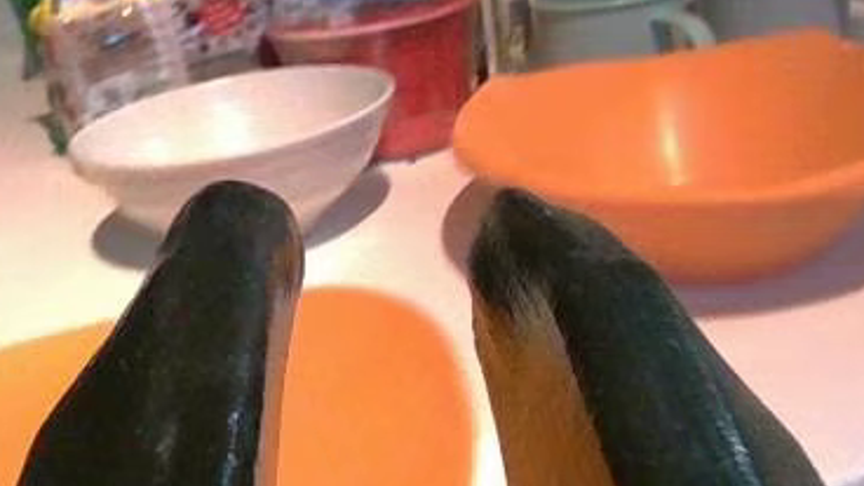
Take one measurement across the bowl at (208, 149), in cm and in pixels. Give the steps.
True span ≈ 14.8 cm
Edges: (69, 149), (374, 149)
Apparent span = 374 - 69 = 305 px
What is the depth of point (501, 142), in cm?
40.7
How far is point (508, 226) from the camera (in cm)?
9.1
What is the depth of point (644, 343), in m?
0.068
